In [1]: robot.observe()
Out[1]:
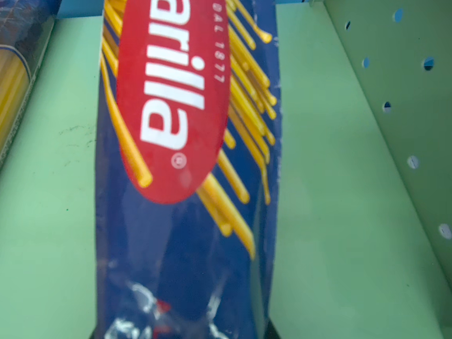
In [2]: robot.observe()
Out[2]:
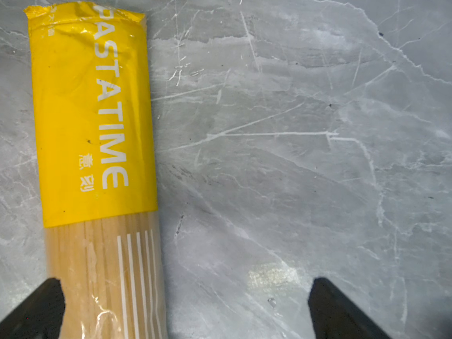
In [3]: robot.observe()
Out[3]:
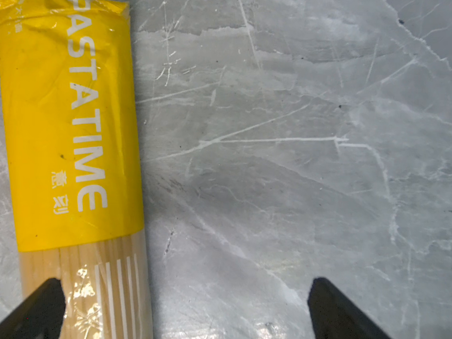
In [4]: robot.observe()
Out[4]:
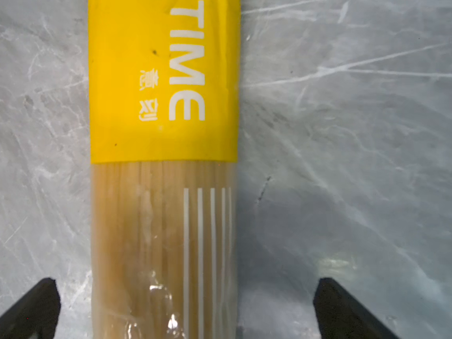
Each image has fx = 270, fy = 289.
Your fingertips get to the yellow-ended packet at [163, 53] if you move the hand 1 cm left, 7 cm up and 6 cm forward.
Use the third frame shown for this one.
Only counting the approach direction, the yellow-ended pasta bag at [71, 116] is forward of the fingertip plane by 8 cm.
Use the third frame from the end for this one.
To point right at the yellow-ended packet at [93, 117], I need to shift 6 cm left and 2 cm up.
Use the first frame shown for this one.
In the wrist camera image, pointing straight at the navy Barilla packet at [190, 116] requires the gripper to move up.
